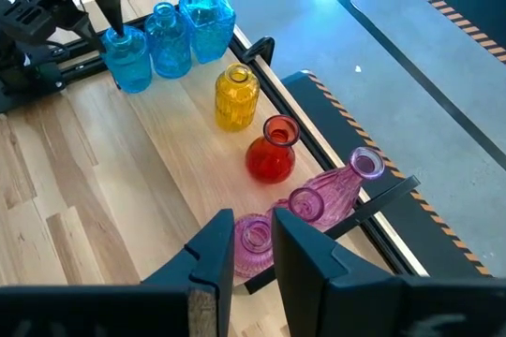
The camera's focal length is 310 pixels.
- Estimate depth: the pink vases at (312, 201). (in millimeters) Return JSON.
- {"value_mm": 315}
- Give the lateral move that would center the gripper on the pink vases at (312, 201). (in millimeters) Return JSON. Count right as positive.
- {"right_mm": 79}
